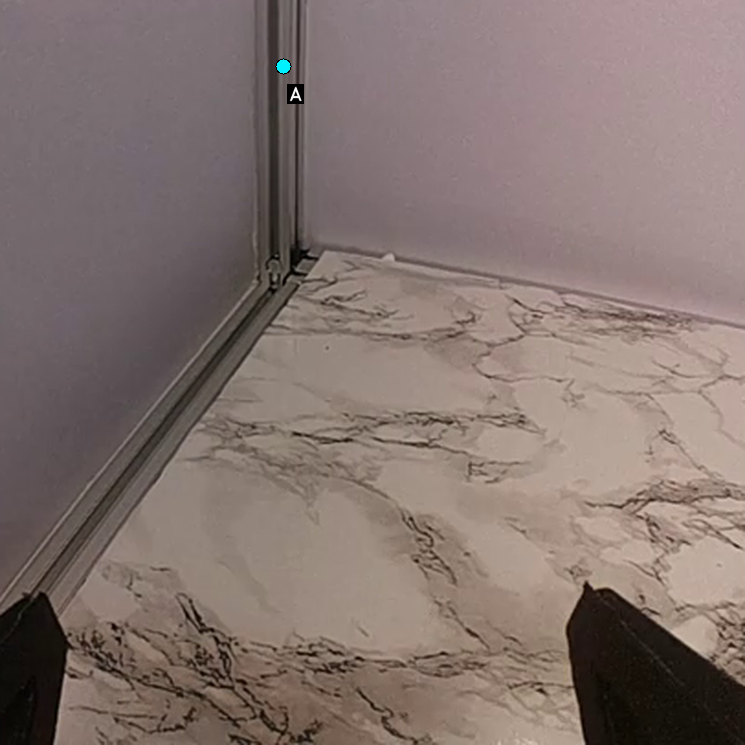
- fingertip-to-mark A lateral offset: Left by 2.3 cm
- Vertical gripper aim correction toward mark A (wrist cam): Up
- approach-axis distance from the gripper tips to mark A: 43.1 cm
